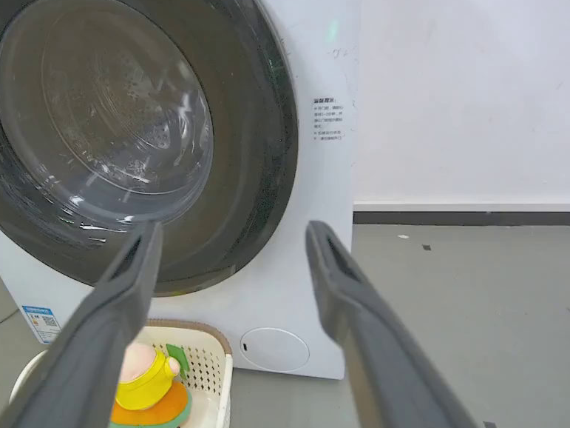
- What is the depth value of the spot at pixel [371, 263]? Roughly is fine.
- Around 92 centimetres.
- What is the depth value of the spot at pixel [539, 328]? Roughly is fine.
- Around 74 centimetres.
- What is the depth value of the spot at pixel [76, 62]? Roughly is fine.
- Around 42 centimetres.
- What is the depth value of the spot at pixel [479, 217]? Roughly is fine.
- Around 101 centimetres.
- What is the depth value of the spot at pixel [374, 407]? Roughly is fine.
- Around 7 centimetres.
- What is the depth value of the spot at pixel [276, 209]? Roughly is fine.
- Around 41 centimetres.
